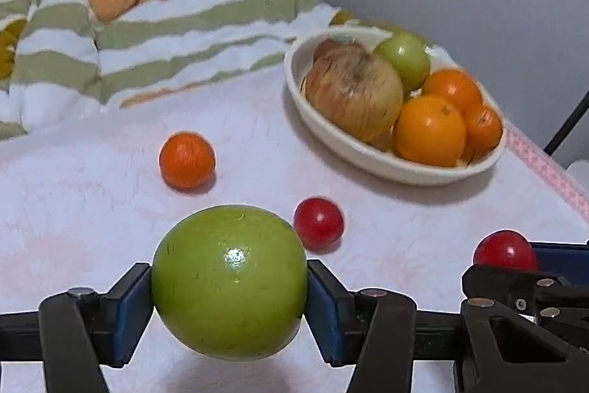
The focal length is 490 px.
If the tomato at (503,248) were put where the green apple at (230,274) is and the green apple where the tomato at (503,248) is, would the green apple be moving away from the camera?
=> yes
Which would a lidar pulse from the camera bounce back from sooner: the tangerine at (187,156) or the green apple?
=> the green apple
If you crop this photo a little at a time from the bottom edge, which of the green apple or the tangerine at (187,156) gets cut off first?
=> the green apple
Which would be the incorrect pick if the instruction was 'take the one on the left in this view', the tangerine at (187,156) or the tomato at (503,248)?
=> the tomato
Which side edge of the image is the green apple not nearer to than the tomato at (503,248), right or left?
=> right
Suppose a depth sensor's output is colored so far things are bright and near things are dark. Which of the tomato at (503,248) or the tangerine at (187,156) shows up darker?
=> the tomato
